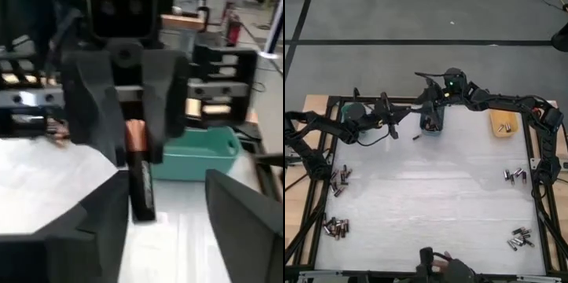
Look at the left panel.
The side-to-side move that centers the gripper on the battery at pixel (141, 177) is 1 centimetre left.
